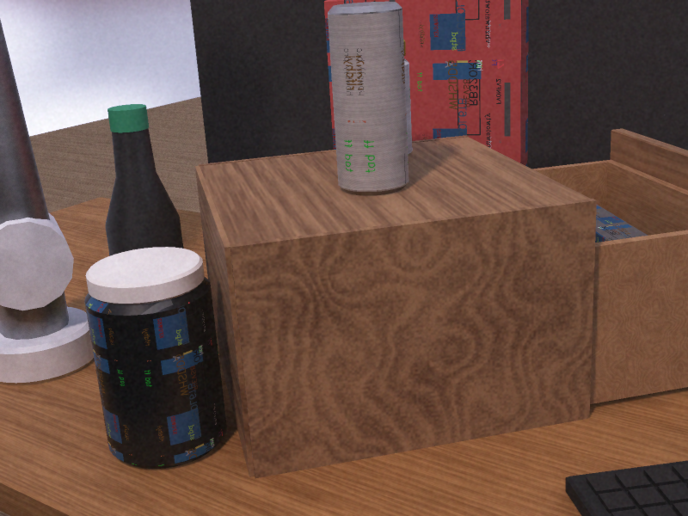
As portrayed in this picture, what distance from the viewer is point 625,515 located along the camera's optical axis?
0.524m

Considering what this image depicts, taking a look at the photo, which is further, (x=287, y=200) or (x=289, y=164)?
(x=289, y=164)

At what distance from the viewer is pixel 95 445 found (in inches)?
26.36

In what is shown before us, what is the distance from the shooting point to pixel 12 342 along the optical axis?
0.775 metres

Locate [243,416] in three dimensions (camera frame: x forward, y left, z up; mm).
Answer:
(602, 67, -106)

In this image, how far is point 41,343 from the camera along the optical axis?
769 millimetres

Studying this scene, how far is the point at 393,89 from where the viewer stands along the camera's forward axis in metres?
0.635

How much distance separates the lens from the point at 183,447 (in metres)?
0.627

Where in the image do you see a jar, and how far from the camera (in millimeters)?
[156, 356], 601 millimeters

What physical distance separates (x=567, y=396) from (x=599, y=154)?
0.581 m

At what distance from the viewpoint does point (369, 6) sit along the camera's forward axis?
24.19 inches

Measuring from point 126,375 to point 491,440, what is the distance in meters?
0.260

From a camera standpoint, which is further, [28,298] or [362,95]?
[28,298]

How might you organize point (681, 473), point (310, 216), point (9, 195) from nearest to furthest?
point (681, 473), point (310, 216), point (9, 195)

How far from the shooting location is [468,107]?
87.6cm

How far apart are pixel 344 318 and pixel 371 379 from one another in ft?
0.165

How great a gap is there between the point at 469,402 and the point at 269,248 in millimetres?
186

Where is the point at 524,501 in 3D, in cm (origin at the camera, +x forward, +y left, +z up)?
(57.1, -11.4, -15.5)
